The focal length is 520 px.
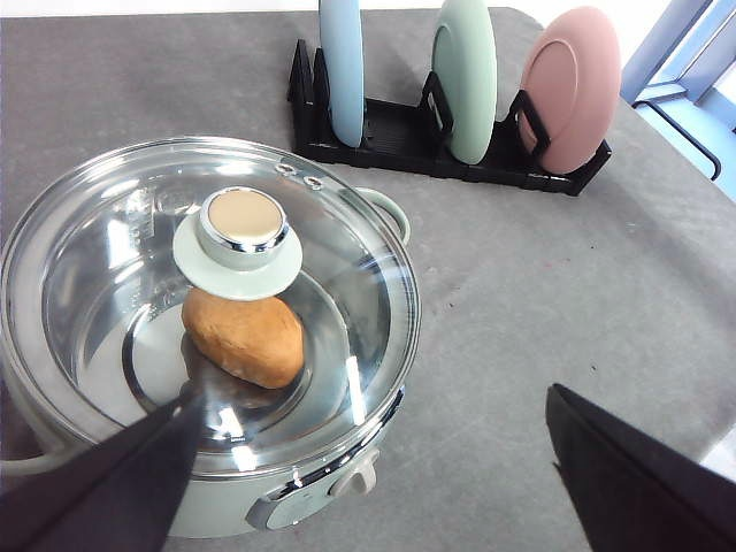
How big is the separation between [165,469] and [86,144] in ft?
1.75

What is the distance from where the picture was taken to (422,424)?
0.47 m

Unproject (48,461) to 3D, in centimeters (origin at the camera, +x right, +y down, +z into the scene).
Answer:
(-16.2, 9.0, 25.4)

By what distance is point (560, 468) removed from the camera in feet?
0.39

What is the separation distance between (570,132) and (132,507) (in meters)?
0.66

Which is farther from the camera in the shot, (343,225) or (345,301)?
(345,301)

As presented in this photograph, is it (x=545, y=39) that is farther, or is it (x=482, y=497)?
(x=545, y=39)

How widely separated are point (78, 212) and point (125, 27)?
471mm

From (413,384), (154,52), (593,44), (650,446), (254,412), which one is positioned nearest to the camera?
(650,446)

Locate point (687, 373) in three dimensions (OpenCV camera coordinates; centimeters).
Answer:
(35.1, 11.3, 60.6)

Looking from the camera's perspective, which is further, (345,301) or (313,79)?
(313,79)

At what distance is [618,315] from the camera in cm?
63.0

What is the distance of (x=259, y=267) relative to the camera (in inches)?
11.26

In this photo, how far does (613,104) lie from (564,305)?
0.24m

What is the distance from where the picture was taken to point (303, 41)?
639 millimetres

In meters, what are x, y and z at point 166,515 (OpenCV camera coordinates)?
(-0.044, 0.049, 0.106)

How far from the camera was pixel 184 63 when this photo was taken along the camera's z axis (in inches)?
26.21

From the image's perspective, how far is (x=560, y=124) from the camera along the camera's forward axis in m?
0.66

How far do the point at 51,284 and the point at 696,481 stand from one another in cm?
32.6

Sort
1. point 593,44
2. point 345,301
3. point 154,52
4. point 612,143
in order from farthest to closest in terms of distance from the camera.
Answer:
point 612,143 > point 154,52 > point 593,44 > point 345,301

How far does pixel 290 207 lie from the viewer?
390 mm

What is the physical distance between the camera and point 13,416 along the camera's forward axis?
0.37 m

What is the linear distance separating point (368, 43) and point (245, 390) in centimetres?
64.7
